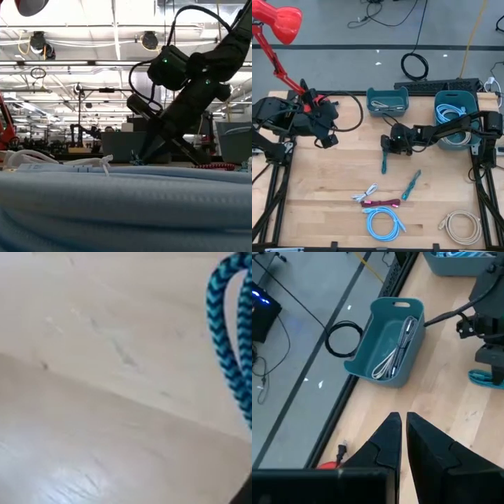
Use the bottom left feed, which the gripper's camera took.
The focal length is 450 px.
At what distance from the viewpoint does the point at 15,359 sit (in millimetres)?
183

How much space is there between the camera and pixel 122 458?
0.469 ft

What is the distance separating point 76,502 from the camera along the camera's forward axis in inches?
7.06

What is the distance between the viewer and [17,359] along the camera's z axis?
0.597 ft

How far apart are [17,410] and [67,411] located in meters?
0.042

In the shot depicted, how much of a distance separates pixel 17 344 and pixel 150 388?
74 mm

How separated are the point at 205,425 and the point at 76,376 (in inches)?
2.18

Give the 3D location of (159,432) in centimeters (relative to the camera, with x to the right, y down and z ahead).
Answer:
(0.9, 1.5, 12.4)

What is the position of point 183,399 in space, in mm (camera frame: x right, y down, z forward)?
(14, 5, 112)

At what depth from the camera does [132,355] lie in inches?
4.91

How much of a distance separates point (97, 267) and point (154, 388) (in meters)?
0.035

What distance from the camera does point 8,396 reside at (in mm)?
201

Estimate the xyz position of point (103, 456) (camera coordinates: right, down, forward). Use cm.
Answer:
(-0.7, 2.6, 15.2)

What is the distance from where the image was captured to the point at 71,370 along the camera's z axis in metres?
0.152

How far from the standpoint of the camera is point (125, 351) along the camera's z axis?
0.415 ft

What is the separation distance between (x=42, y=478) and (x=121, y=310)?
4.03 inches

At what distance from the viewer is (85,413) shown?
0.501 ft
